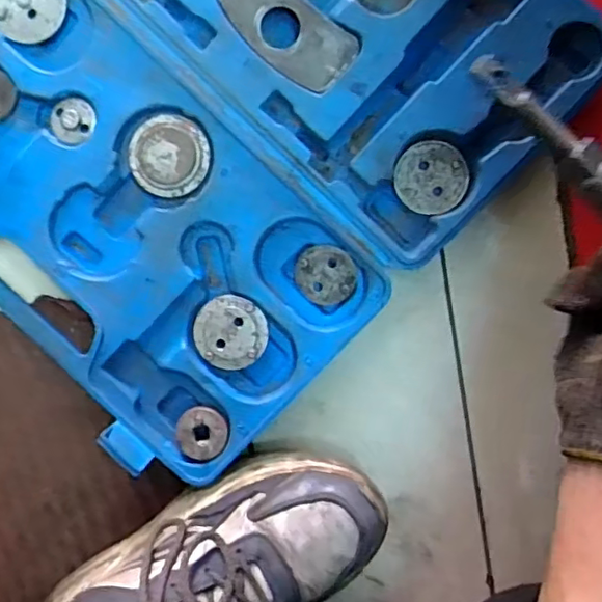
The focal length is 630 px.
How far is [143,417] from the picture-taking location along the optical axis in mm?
434

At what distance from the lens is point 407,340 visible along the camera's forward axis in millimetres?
436

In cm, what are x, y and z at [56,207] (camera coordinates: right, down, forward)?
(-16.3, -6.3, 41.8)

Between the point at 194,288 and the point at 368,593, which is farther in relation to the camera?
the point at 368,593

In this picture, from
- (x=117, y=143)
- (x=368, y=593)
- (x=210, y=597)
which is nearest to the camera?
(x=210, y=597)

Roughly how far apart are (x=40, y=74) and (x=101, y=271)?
0.444 feet

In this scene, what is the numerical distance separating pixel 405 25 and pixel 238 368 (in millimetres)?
244

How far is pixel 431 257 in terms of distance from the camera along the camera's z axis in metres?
0.403

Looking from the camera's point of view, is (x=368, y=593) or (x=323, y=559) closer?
(x=323, y=559)

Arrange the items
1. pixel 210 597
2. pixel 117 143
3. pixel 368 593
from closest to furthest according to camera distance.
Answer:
pixel 210 597, pixel 117 143, pixel 368 593

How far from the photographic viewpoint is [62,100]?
0.415 meters

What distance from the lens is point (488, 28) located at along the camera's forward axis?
1.254 feet

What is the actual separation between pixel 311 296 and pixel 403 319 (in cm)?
6.5

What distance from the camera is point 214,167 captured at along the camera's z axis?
0.410 m

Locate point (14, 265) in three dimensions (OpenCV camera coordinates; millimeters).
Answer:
(-203, -25, 444)

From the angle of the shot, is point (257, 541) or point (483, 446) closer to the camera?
point (257, 541)

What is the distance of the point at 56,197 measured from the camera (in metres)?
0.415

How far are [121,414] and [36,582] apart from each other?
16.4 cm

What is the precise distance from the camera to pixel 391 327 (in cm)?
43.4

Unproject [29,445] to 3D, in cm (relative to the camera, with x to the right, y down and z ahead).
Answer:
(-20.1, 10.7, 46.4)

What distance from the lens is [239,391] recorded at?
0.429m

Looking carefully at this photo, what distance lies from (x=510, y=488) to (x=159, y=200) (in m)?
0.313

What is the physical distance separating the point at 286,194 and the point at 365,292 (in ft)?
0.270
